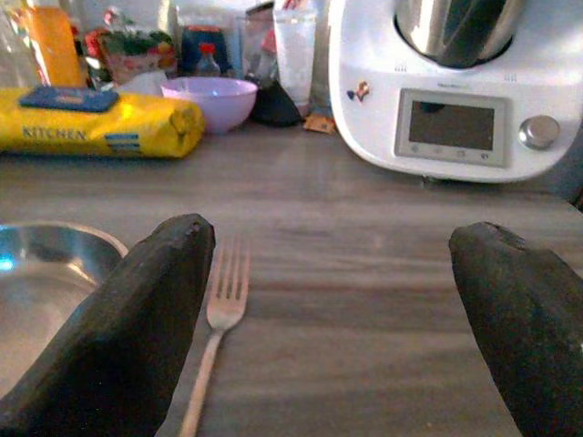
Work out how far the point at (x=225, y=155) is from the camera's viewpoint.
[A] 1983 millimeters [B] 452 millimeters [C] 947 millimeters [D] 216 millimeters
[B]
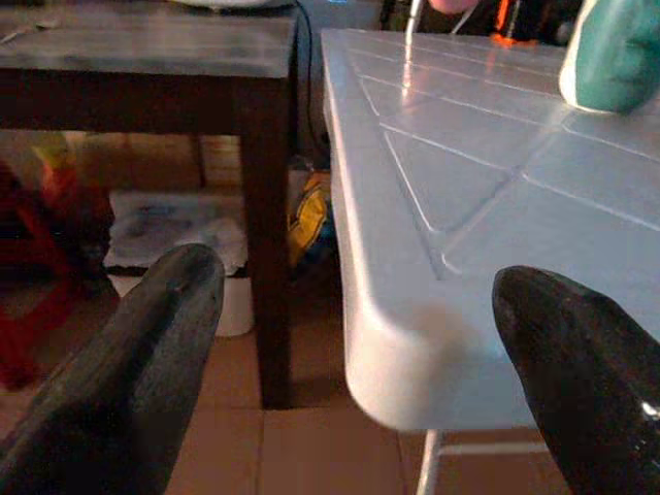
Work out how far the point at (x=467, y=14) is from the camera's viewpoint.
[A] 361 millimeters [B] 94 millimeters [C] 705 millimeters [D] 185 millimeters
[C]
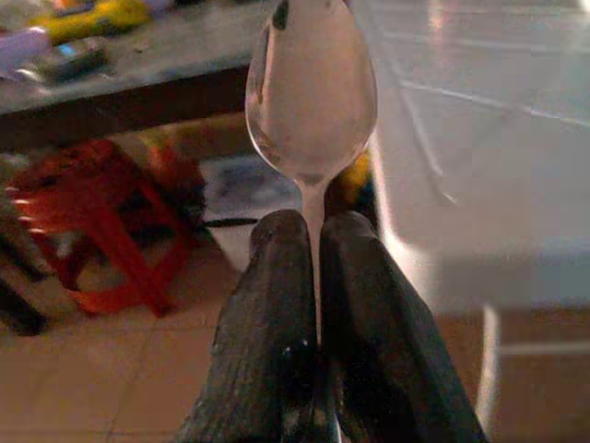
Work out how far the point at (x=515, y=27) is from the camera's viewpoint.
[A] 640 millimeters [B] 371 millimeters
[B]
